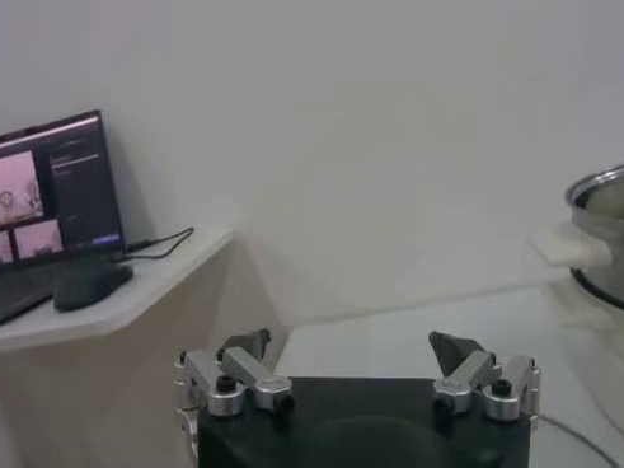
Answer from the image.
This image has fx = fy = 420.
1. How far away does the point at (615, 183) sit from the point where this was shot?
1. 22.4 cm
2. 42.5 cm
2
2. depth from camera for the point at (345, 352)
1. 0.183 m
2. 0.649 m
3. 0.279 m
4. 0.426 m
2
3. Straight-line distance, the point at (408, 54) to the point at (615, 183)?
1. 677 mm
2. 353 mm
2
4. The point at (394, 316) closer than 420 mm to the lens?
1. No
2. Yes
1
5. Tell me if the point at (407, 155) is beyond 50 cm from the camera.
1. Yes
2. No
1
